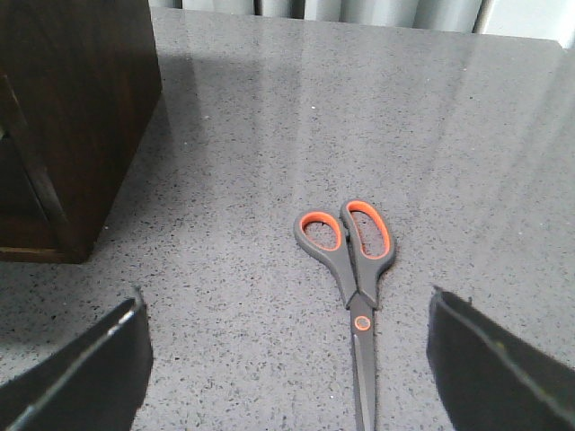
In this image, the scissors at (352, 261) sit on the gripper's right.
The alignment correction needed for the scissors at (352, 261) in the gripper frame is 49 mm right and 86 mm down.
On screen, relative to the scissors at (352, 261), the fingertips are lower.
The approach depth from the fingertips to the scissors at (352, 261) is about 199 mm.
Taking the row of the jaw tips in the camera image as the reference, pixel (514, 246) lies above it.
